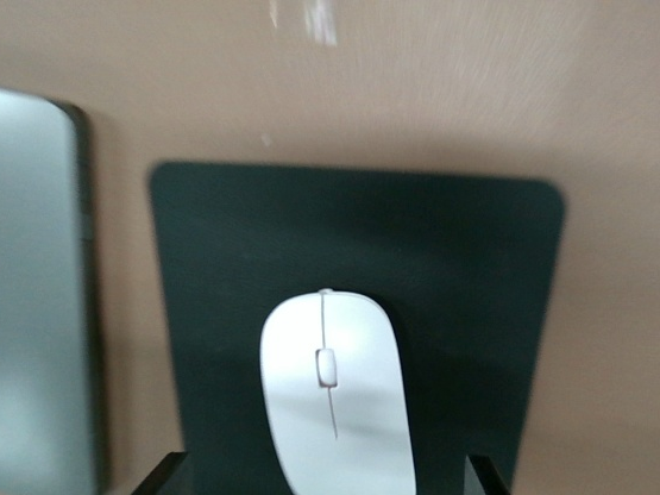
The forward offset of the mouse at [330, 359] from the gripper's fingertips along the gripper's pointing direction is 29 mm.
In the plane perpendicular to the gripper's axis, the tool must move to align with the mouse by 2 mm to the left and 31 mm up.
